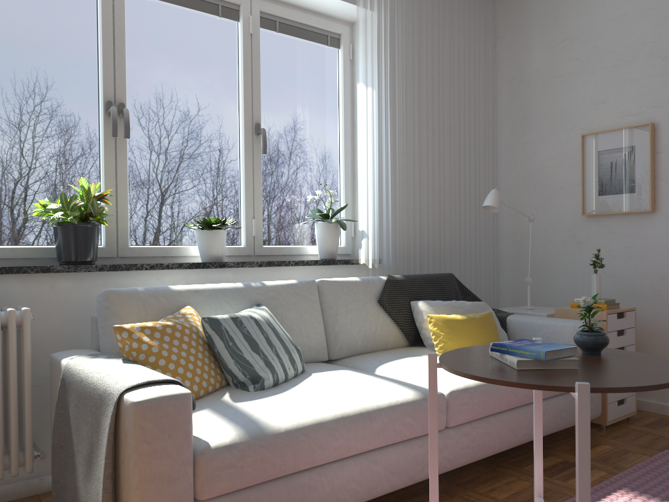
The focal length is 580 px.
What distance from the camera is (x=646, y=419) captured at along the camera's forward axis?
3319 mm

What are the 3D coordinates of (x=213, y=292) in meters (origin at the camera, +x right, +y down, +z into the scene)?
(-0.52, 0.14, 2.51)

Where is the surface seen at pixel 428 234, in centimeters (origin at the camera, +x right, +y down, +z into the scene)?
(60, -17, 372)

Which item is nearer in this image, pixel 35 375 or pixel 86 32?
pixel 35 375

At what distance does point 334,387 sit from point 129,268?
109cm

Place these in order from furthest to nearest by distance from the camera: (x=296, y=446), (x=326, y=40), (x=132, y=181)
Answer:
1. (x=326, y=40)
2. (x=132, y=181)
3. (x=296, y=446)

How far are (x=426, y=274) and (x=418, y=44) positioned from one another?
1459 millimetres

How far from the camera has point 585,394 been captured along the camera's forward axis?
123cm

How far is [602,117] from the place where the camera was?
3.68m

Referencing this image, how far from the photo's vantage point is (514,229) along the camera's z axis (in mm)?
4202

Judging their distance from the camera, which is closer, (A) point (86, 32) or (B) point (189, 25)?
(A) point (86, 32)

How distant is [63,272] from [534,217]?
9.09ft

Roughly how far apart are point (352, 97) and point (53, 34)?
177 centimetres

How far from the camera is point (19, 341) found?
222 cm

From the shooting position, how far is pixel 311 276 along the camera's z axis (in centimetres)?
325

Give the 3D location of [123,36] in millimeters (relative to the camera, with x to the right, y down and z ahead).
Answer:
(-1026, -1088, 2813)

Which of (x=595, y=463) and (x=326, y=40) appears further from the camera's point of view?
(x=326, y=40)

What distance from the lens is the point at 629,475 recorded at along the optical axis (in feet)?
8.11

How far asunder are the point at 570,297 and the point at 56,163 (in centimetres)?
318

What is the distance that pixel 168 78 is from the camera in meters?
2.99

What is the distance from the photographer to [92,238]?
99.3 inches

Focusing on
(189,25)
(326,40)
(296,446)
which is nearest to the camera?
(296,446)

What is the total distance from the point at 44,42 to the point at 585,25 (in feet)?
10.5
